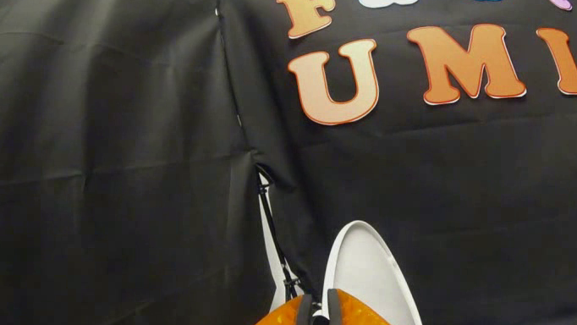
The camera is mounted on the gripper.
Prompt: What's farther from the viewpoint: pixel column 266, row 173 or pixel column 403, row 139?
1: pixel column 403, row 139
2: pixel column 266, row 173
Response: 2

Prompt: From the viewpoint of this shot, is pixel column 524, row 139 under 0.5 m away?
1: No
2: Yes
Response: 1

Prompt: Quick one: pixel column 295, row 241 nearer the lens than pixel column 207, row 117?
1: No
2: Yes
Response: 1

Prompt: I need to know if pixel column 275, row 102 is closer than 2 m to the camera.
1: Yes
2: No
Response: 1

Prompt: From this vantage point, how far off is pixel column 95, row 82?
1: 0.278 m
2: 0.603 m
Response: 2

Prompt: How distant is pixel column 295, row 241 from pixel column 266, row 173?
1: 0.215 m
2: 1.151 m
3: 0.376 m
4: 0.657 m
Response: 3

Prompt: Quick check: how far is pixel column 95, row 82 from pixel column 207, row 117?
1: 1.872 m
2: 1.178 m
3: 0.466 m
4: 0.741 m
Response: 3

